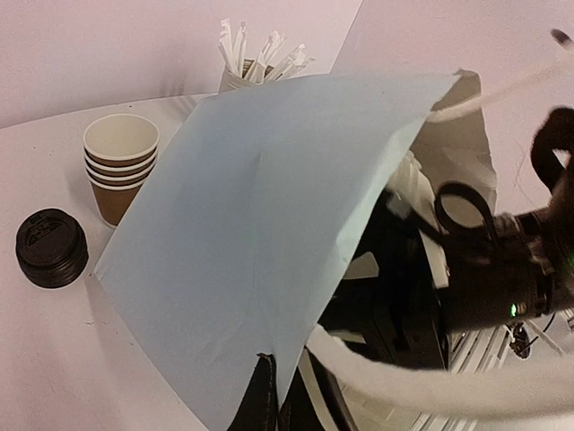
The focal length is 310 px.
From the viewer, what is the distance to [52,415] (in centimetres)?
19.3

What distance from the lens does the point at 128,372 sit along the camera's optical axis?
256mm

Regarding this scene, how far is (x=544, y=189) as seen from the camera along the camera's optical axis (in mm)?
538

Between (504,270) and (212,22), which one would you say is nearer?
(504,270)

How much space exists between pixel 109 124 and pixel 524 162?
830 millimetres

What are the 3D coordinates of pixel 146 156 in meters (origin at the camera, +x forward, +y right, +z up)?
(0.292, -0.136, 0.055)

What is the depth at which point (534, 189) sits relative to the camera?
0.56 m

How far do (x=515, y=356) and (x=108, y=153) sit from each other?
724 mm

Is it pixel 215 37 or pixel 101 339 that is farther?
pixel 215 37

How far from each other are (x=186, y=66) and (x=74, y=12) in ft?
0.93

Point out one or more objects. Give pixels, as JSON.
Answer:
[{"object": "pale blue paper bag", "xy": [269, 224]}]

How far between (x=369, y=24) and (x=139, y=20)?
64.1 cm

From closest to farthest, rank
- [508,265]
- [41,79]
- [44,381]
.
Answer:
[508,265] → [44,381] → [41,79]

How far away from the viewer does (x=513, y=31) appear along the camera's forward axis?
0.48 meters

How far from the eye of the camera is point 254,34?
655 millimetres

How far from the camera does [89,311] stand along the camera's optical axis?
0.927 feet

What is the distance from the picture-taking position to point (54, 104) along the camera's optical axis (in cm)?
46.5

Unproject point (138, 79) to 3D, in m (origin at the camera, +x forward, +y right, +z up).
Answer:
(0.560, -0.296, 0.276)
